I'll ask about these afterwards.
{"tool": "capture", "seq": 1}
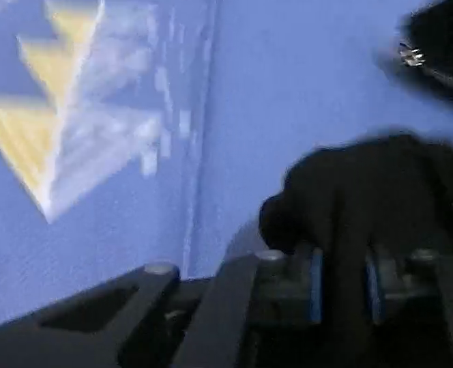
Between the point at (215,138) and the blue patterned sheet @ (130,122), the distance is 38 millimeters.
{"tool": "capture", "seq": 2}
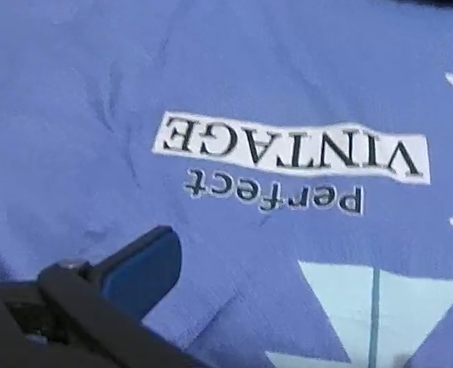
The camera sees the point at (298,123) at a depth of 303 millimeters.
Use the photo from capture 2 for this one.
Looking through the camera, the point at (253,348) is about 224 millimeters away.
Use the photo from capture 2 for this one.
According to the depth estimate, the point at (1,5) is 408 millimeters from the camera.
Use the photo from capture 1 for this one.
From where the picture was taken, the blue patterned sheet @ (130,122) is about 221 millimeters away.
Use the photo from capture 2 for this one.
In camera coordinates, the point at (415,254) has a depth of 243 millimeters.
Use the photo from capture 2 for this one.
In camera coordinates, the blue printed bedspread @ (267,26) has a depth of 359 millimeters.
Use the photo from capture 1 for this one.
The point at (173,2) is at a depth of 272 millimeters.
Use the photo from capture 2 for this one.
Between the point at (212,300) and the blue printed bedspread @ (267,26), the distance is 210 millimeters.
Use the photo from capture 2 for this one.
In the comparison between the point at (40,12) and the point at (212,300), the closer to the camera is the point at (212,300).
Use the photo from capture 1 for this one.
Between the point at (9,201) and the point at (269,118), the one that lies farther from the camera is the point at (269,118).
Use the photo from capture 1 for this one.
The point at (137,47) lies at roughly 247 millimeters from the camera.
